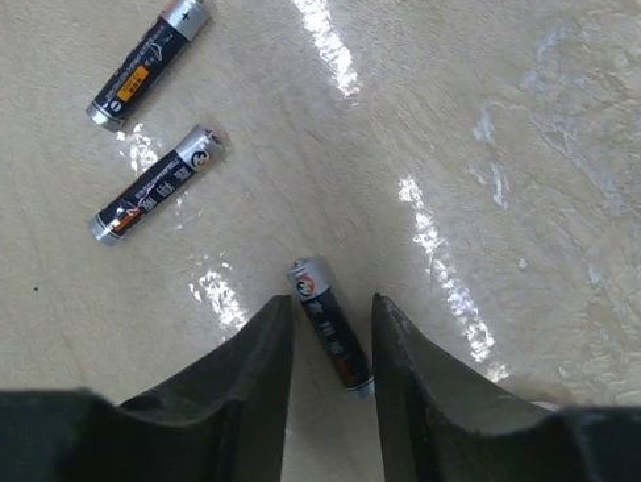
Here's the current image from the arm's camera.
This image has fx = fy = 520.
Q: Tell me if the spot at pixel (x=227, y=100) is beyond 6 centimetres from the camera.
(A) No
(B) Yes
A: B
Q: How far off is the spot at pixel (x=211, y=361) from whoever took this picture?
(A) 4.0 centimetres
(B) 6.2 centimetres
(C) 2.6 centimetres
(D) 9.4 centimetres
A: D
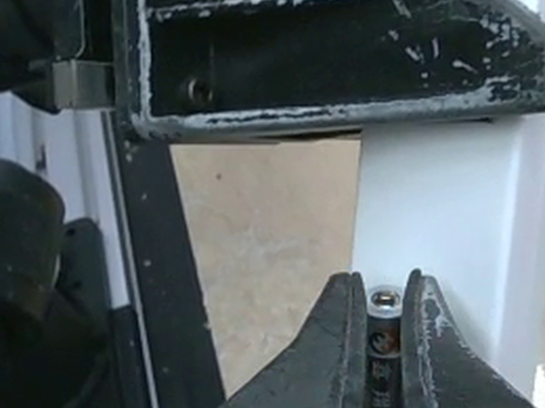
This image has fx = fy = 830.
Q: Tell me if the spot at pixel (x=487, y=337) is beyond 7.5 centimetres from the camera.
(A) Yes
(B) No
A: A
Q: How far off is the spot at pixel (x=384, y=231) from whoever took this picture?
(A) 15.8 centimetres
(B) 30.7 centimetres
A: A
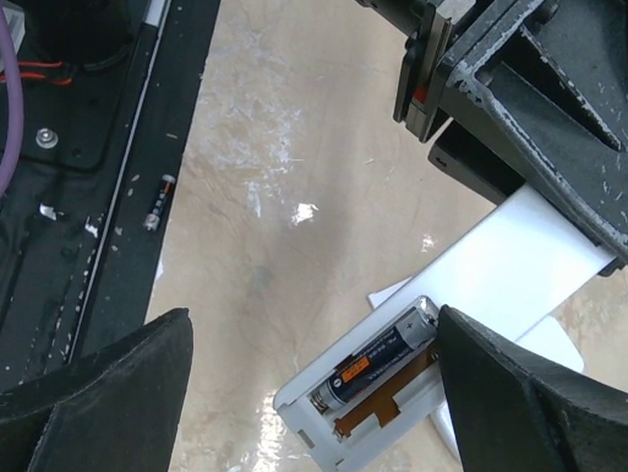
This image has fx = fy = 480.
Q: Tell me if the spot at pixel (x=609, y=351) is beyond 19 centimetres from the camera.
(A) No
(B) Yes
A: B
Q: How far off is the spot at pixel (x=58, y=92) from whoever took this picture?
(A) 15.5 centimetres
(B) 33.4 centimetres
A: B
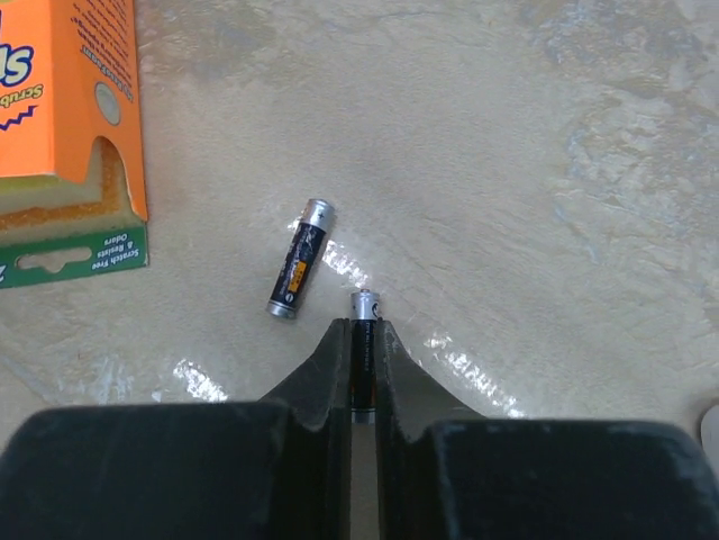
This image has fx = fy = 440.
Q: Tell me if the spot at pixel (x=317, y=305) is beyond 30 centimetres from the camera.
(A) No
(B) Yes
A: A
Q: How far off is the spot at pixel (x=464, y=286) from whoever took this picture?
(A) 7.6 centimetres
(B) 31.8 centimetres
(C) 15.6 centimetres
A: C
